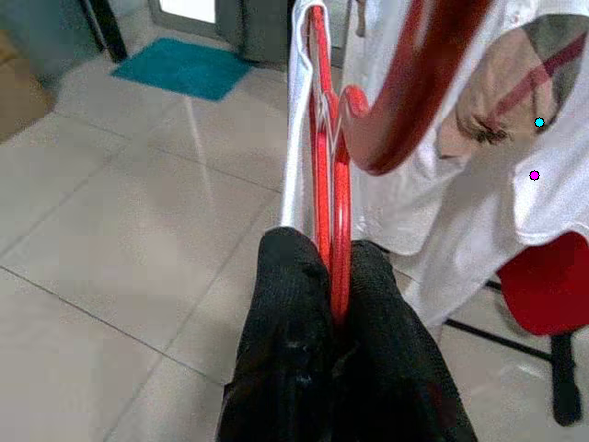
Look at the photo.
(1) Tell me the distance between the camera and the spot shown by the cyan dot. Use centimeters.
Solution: About 34.8 cm
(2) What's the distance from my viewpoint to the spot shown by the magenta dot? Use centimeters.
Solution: About 39.6 cm
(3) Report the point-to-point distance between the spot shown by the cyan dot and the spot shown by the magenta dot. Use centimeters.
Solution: About 7.1 cm
